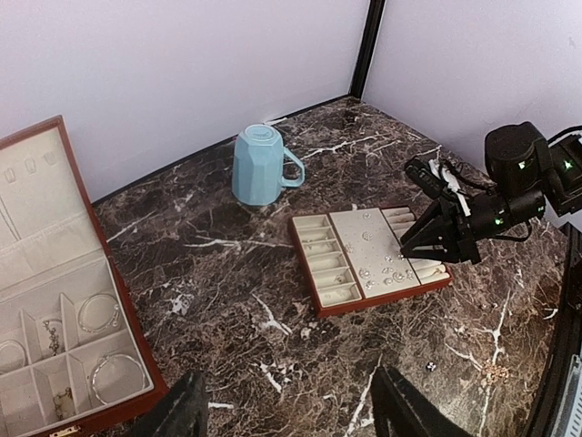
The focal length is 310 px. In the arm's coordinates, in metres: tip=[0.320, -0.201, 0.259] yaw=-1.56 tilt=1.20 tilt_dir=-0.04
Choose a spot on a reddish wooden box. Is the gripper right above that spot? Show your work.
Reddish wooden box: pixel (55, 255)
Spot straight below the gripper: below the image
Gap right in the image ≈ -0.258 m
Gap up in the image ≈ 0.158 m
Image right, in the arm's axes = (cos(yaw), sin(yaw)) = (cos(-1.56), sin(-1.56)) = (0.011, -1.000)
Image up, in the arm's axes = (-sin(yaw), cos(yaw)) = (1.000, 0.011)
Move = gap right × image right + gap up × image up = -0.258 × (0.011, -1.000) + 0.158 × (1.000, 0.011) = (0.155, 0.260) m
Target = tip + move = (0.320, -0.201) + (0.155, 0.260) = (0.475, 0.059) m
Length of the move = √(0.155² + 0.260²) = 0.303 m
Lined up (within 0.02 m)? 0.303 ≥ 0.02, so no
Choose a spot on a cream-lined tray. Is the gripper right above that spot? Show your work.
Cream-lined tray: pixel (356, 269)
Spot straight below the gripper: below the image
Gap right in the image ≈ 0.117 m
Gap up in the image ≈ 0.210 m
Image right, in the arm's axes = (cos(yaw), sin(yaw)) = (cos(-1.56), sin(-1.56)) = (0.011, -1.000)
Image up, in the arm's axes = (-sin(yaw), cos(yaw)) = (1.000, 0.011)
Move = gap right × image right + gap up × image up = 0.117 × (0.011, -1.000) + 0.210 × (1.000, 0.011) = (0.211, -0.115) m
Target = tip + move = (0.320, -0.201) + (0.211, -0.115) = (0.531, -0.316) m
Length of the move = √(0.211² + (-0.115)²) = 0.240 m
Lined up (within 0.02 m)? 0.240 ≥ 0.02, so no
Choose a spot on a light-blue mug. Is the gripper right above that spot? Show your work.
Light-blue mug: pixel (259, 182)
Spot straight below the gripper: below the image
Gap right in the image ≈ -0.018 m
Gap up in the image ≈ 0.338 m
Image right, in the arm's axes = (cos(yaw), sin(yaw)) = (cos(-1.56), sin(-1.56)) = (0.011, -1.000)
Image up, in the arm's axes = (-sin(yaw), cos(yaw)) = (1.000, 0.011)
Move = gap right × image right + gap up × image up = -0.018 × (0.011, -1.000) + 0.338 × (1.000, 0.011) = (0.338, 0.022) m
Target = tip + move = (0.320, -0.201) + (0.338, 0.022) = (0.658, -0.179) m
Length of the move = √(0.338² + 0.022²) = 0.339 m
Lined up (within 0.02 m)? 0.339 ≥ 0.02, so no
